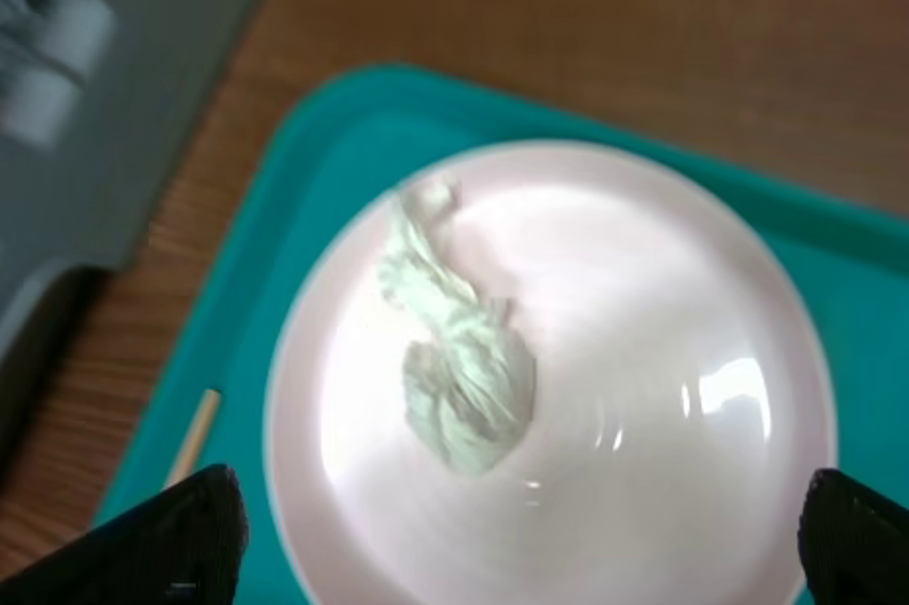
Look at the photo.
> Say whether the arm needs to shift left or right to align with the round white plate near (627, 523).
The round white plate near (627, 523)? right.
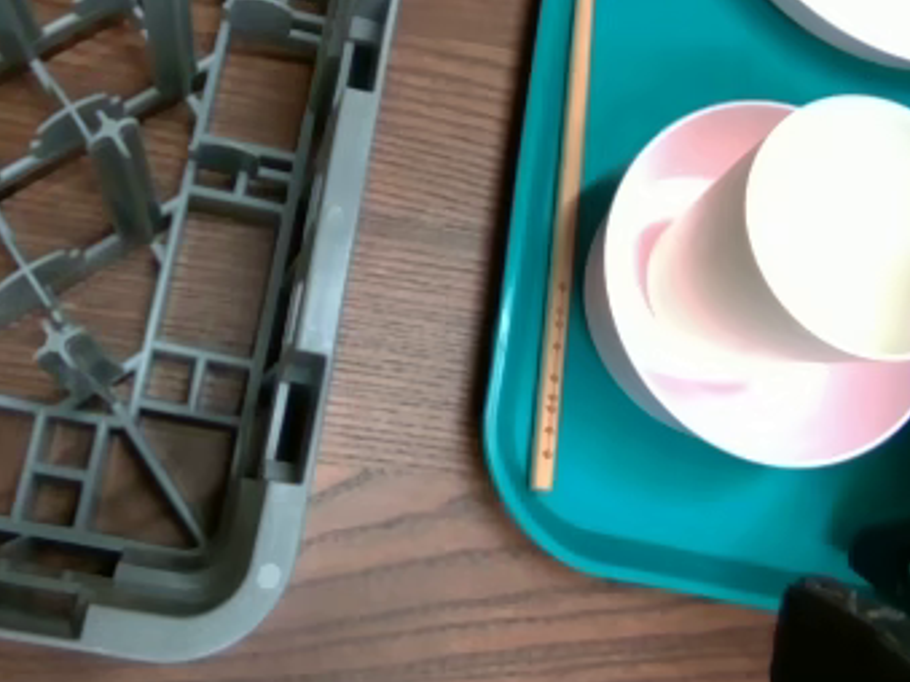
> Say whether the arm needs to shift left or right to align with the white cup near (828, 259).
The white cup near (828, 259)? right.
